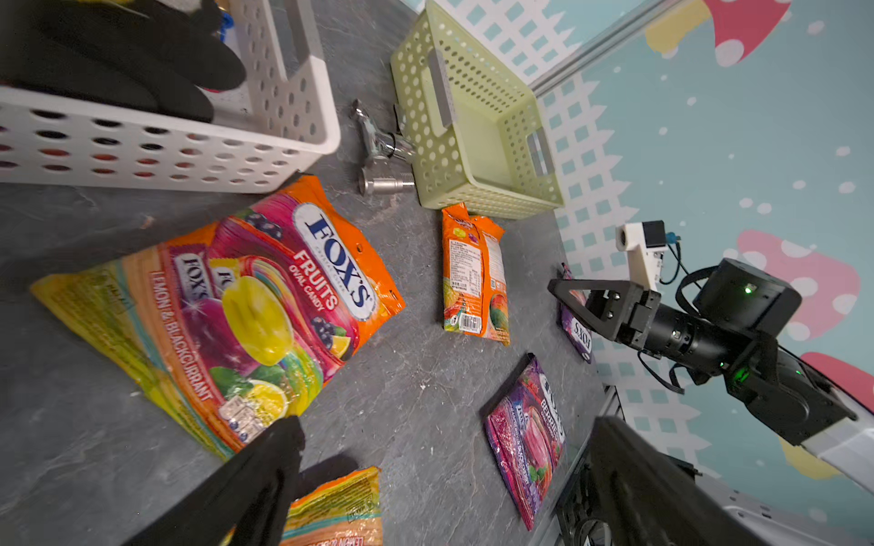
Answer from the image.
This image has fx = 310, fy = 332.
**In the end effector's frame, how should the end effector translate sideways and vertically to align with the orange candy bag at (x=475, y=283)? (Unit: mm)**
right: 41 mm, down: 98 mm

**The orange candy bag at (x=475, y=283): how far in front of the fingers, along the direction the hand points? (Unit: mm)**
258 mm

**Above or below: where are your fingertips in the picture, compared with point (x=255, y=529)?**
above

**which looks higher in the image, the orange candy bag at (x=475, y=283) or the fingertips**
the orange candy bag at (x=475, y=283)

